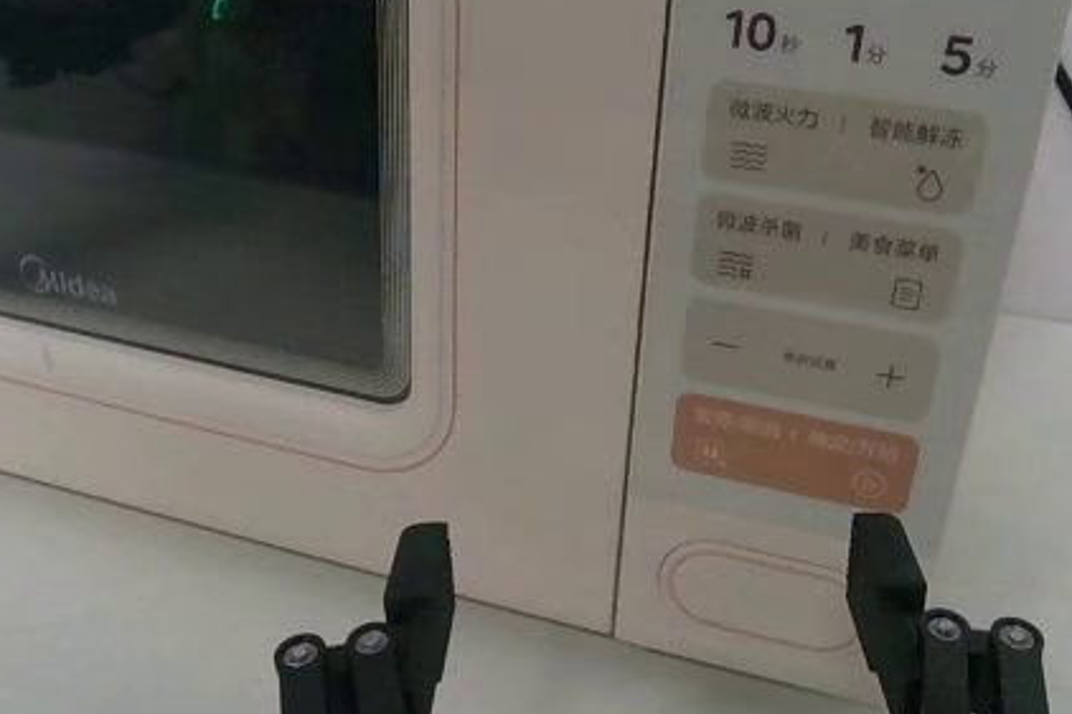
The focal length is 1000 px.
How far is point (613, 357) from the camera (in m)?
0.25
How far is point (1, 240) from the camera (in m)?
0.31
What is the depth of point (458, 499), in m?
0.28
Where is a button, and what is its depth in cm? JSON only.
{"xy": [862, 369], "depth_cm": 23.4}
